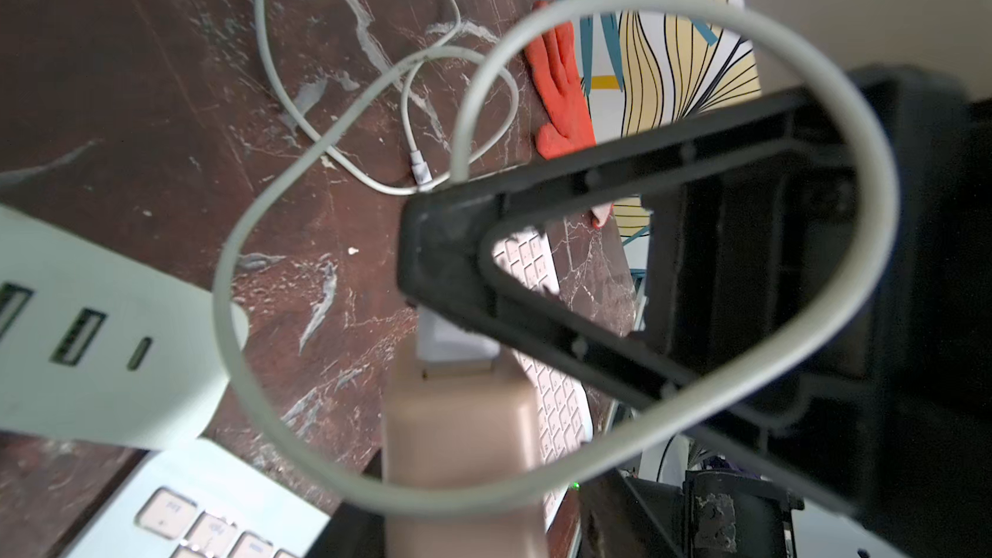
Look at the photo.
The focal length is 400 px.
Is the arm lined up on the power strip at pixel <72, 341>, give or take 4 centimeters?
no
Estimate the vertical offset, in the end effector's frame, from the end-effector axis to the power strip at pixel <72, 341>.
2.4 centimeters up.
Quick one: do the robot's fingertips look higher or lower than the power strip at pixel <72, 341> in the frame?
Lower.
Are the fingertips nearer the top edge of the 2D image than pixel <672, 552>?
Yes.
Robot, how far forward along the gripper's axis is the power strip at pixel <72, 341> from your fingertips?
Approximately 1.1 centimeters.
